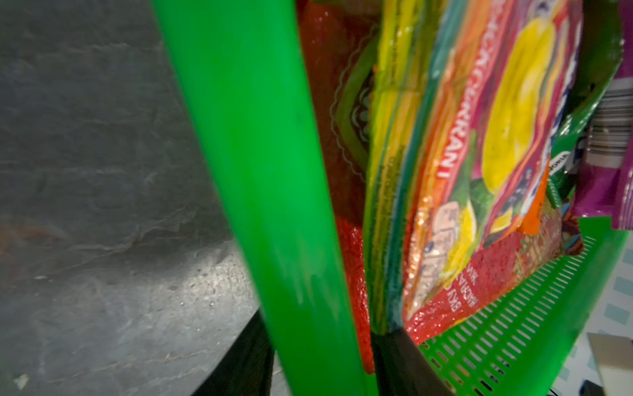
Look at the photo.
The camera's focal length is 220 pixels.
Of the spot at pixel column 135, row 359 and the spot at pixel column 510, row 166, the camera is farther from the spot at pixel column 135, row 359.
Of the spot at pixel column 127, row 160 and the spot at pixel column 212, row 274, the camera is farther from the spot at pixel column 212, row 274.
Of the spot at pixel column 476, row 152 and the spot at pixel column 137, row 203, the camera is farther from the spot at pixel column 137, row 203.
